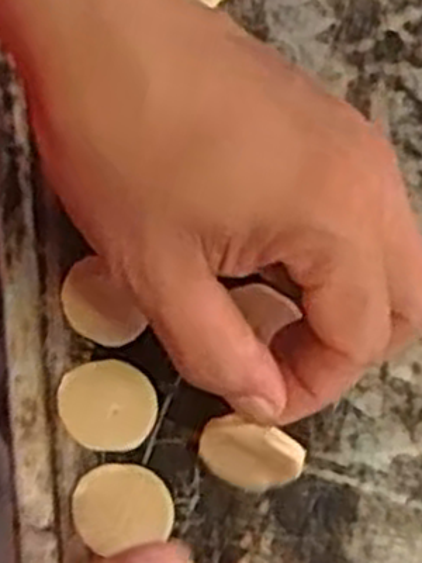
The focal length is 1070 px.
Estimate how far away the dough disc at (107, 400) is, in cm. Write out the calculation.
Edge pixels: (56, 403), (158, 403)
Actual size ≈ 3.3 cm
Size in the image = 158 − 56 = 102 px
Distance from the camera = focal length × actual size / size in the image = 1070 × 3.3 / 102 = 34.6 cm
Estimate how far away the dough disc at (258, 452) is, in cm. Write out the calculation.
Edge pixels: (199, 437), (302, 471)
Actual size ≈ 3.3 cm
Size in the image = √((302 − 199)² + (471 − 437)²) = 108 px
Distance from the camera = focal length × actual size / size in the image = 1070 × 3.3 / 108 = 32.7 cm
